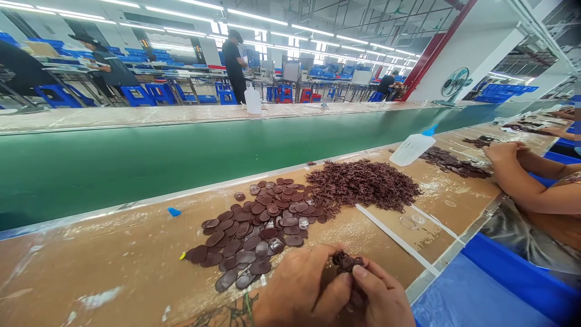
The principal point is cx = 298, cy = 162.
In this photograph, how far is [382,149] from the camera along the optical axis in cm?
64.8

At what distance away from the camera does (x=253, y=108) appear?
91.9cm

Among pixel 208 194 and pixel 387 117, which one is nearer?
pixel 208 194

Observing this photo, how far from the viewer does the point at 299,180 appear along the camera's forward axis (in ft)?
1.396

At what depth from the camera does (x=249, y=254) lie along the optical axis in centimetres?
25.1

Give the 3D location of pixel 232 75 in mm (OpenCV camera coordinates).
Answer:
(-1196, -2092, 2541)

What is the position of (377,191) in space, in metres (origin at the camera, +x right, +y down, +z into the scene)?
(0.221, 0.104, 0.395)

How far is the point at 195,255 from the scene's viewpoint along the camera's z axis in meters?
0.246

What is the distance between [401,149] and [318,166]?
32.5 cm

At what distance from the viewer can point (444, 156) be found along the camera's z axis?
25.35 inches

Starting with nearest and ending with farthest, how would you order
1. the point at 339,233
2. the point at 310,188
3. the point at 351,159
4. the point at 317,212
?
the point at 339,233, the point at 317,212, the point at 310,188, the point at 351,159

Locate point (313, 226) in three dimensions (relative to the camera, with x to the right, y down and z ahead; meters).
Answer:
(0.034, 0.185, 0.313)

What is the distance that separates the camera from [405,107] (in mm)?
1737

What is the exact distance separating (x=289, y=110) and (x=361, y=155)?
2.474 ft

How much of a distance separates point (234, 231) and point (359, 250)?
0.827 ft

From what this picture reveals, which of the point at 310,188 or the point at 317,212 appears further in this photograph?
the point at 310,188

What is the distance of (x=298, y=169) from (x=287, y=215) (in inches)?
8.20

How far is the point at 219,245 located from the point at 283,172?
274 millimetres

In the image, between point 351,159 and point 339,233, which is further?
point 351,159

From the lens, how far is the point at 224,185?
0.398 metres

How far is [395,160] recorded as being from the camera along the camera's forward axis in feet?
1.843

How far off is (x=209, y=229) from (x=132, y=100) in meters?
4.093

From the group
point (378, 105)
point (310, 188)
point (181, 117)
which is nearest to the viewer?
point (310, 188)
